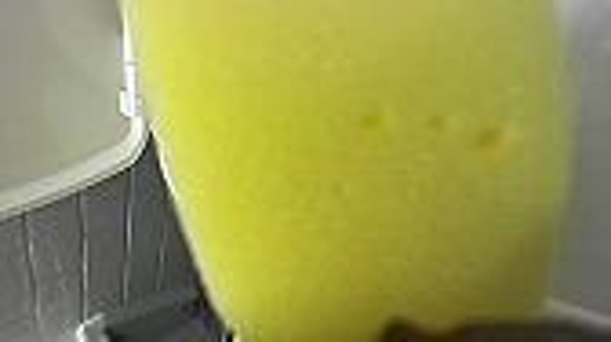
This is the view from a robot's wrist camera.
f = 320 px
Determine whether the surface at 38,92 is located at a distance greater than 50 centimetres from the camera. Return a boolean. False
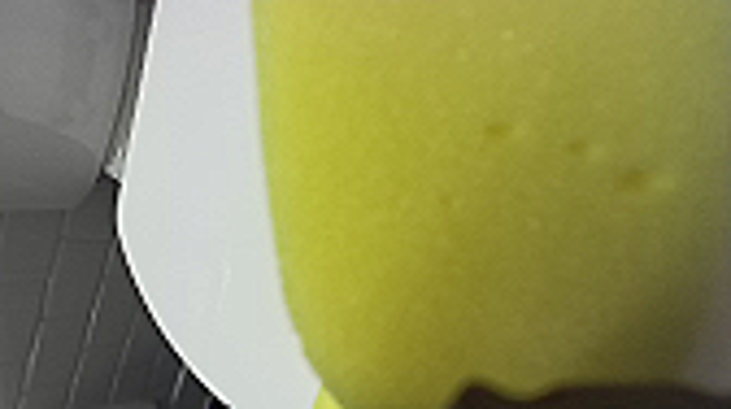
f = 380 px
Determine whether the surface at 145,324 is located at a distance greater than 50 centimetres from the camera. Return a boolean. True
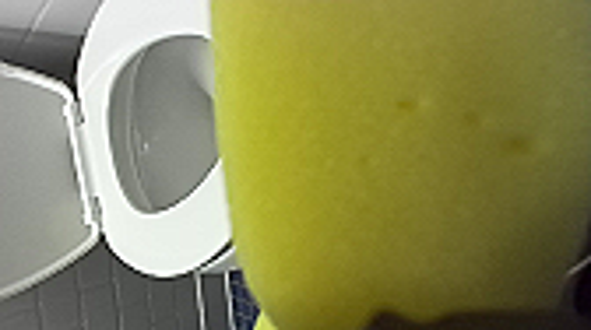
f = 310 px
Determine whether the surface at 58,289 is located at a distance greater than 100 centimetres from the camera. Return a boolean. False
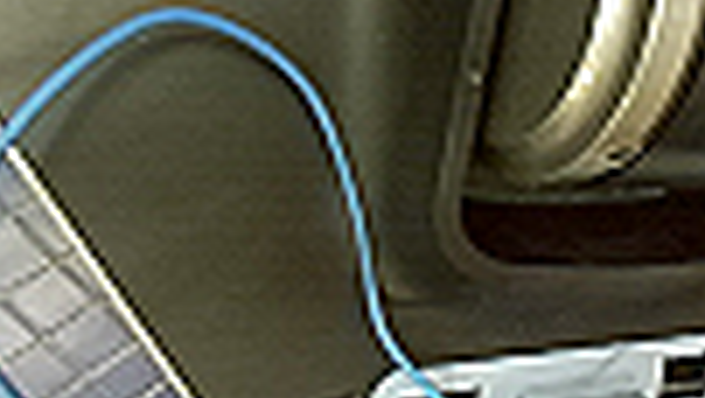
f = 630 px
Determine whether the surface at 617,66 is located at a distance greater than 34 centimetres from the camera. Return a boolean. False
